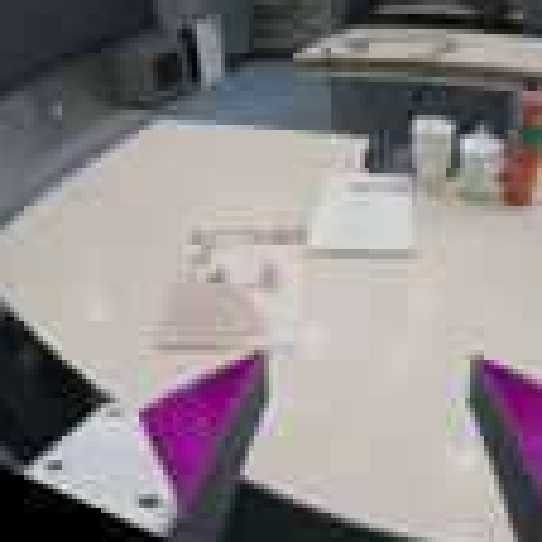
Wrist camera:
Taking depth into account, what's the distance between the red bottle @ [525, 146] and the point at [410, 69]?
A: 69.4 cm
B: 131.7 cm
B: 131.7 cm
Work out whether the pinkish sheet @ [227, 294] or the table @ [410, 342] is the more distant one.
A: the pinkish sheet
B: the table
A: the pinkish sheet
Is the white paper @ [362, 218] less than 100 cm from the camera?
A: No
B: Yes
B: Yes
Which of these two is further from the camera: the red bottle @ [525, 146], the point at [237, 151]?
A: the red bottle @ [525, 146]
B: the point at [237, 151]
B: the point at [237, 151]
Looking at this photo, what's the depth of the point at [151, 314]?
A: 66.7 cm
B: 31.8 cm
A: 66.7 cm
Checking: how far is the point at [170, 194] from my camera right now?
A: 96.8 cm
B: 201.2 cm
A: 96.8 cm
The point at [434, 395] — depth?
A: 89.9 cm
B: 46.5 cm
B: 46.5 cm
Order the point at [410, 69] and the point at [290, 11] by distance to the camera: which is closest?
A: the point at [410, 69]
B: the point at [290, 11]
A: the point at [410, 69]
